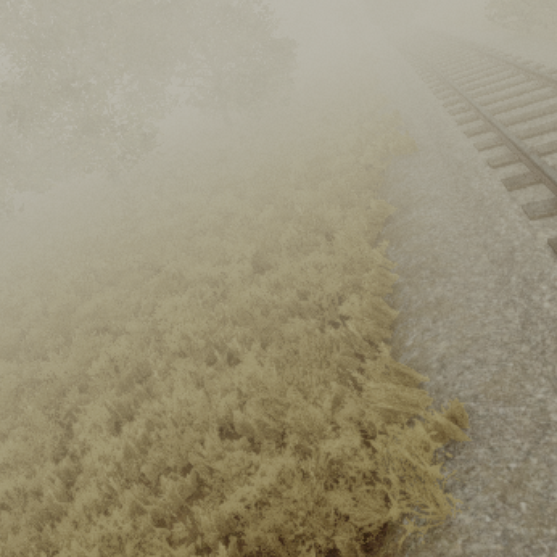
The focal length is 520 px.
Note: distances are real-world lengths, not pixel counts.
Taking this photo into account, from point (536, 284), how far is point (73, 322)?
7281 millimetres

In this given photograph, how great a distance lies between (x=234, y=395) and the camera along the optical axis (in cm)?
603

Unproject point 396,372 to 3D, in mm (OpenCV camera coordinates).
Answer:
(1041, 810, 5019)

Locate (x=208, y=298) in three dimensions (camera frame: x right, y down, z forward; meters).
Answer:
(-1.18, 0.28, 8.50)

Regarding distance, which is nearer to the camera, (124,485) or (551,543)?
(551,543)

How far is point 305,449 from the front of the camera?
16.9 feet

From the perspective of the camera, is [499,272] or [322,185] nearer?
[499,272]

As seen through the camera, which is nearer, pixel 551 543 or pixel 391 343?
pixel 551 543

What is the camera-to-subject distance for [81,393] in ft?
25.5

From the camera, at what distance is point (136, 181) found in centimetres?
1958

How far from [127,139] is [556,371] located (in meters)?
16.0

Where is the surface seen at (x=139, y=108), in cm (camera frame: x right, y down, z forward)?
(-491, -599, 1701)

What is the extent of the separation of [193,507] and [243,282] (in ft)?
13.0

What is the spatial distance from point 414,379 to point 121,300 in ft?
21.6

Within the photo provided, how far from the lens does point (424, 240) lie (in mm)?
7233

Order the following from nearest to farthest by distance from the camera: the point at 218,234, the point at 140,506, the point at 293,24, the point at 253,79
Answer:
1. the point at 140,506
2. the point at 218,234
3. the point at 253,79
4. the point at 293,24

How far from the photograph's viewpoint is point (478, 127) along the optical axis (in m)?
10.1

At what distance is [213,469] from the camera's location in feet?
17.6

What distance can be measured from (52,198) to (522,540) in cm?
2554

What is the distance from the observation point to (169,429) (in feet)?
18.1

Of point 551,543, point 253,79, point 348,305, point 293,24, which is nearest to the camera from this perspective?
point 551,543

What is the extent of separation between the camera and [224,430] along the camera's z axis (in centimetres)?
600
